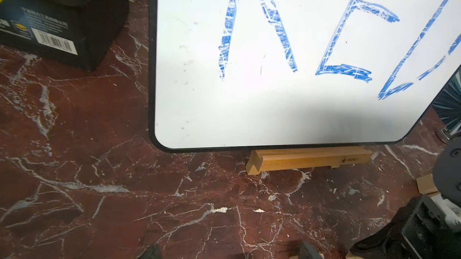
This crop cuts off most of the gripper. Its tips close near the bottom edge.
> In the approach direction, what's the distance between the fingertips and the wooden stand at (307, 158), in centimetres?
15.5 centimetres
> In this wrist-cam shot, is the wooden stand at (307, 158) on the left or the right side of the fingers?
right
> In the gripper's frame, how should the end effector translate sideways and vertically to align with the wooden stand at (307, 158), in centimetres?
right 9.8 centimetres and down 5.3 centimetres
